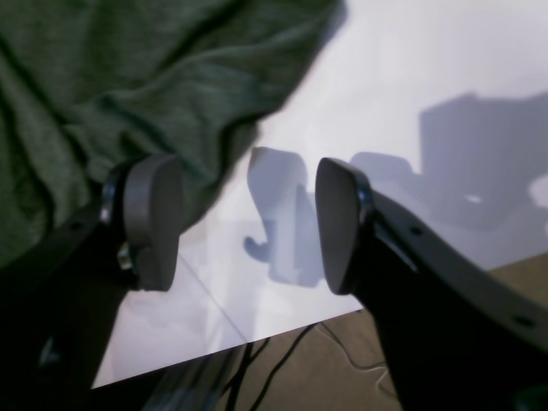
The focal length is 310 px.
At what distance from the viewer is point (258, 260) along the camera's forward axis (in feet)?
0.64

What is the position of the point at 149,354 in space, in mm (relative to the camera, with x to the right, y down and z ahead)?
(-105, 125, 254)

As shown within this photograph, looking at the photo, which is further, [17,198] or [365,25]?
[17,198]

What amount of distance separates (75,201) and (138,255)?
0.15 metres

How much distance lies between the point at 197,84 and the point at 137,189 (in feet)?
0.33

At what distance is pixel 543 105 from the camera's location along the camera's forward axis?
139 millimetres

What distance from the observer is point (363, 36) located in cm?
14.2

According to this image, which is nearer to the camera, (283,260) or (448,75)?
(448,75)

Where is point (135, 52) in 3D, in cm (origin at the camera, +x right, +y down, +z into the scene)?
(-7.6, -8.4, 16.4)

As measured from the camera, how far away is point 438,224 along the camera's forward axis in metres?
0.17

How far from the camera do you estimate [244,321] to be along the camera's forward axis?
21.7 centimetres

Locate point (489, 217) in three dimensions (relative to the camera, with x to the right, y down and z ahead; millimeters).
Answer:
(102, 6, 159)

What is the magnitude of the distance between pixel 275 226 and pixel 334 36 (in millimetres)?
101

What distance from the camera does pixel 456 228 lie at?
0.17 meters

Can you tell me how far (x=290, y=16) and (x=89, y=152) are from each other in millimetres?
142

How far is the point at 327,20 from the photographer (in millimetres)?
141

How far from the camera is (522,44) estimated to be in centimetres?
13.2

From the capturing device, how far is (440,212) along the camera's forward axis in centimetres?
16.4

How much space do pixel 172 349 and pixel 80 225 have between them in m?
0.21

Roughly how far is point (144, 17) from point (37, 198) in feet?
0.50
